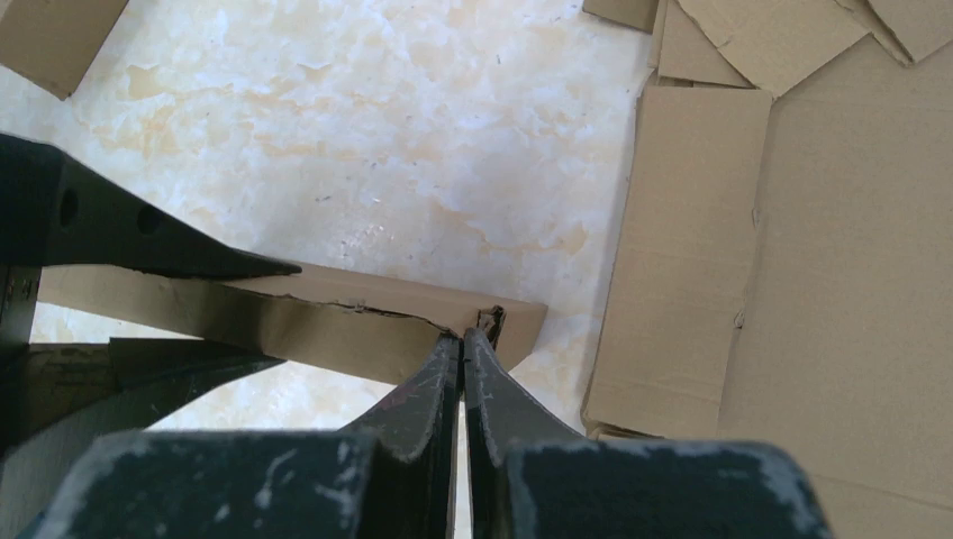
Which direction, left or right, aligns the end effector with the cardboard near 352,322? left
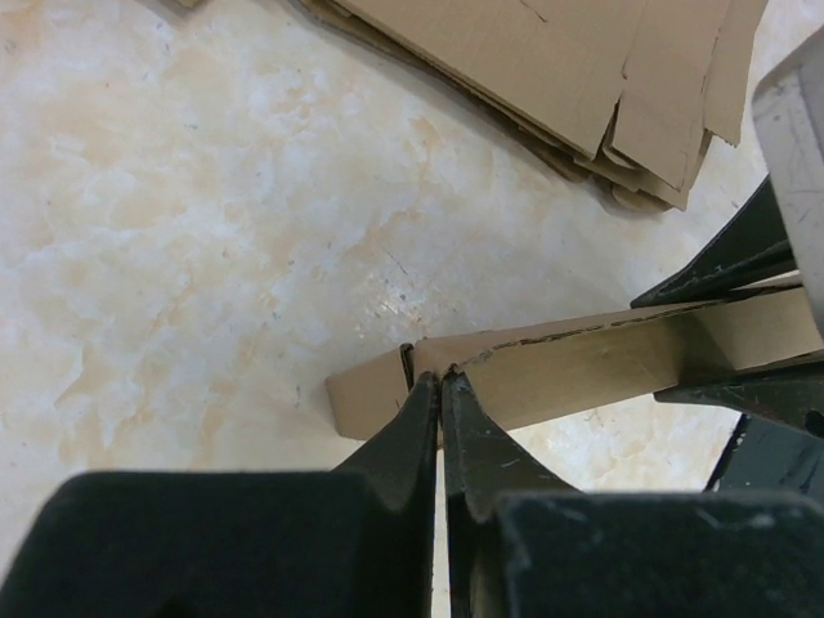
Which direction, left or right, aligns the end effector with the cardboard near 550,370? right
